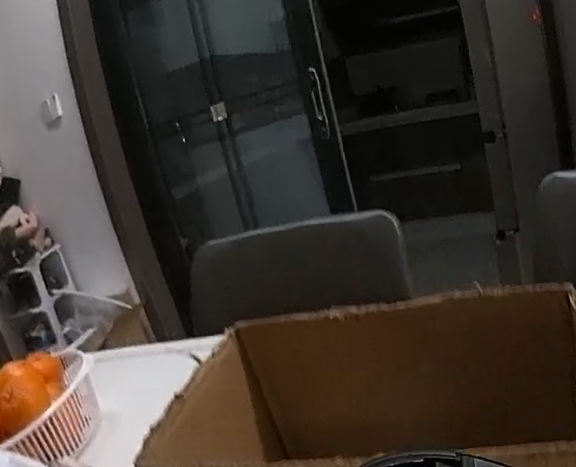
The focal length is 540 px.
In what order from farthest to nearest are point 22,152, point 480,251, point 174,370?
1. point 480,251
2. point 22,152
3. point 174,370

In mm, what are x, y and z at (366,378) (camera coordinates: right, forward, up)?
(51, 344, -96)

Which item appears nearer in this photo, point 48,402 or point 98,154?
point 48,402

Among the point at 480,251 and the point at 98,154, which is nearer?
the point at 98,154

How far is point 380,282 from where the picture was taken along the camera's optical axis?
2.379ft

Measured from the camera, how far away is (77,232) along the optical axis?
6.386 ft

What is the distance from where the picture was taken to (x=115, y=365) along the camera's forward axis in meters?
0.81

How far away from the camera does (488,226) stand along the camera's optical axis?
3.10 meters

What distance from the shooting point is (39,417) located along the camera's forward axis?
532 millimetres

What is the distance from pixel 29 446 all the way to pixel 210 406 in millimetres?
343

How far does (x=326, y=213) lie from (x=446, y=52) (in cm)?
206.5

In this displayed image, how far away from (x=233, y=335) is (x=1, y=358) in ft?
6.47

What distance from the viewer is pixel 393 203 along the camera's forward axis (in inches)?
136.78

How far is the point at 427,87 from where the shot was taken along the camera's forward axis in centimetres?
333.6

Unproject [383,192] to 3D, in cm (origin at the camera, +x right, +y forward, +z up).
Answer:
(61.1, 347.5, 27.4)

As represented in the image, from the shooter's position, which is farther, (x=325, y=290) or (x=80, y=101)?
(x=80, y=101)

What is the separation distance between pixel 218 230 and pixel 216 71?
543mm

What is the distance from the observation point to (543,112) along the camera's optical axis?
4.720 ft

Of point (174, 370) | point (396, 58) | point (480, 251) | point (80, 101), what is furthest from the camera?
point (396, 58)

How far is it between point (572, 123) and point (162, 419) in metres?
1.30

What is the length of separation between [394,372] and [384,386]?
14mm

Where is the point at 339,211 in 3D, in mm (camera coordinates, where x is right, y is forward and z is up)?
(155, 1657, 68)

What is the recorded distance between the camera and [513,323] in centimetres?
29.7
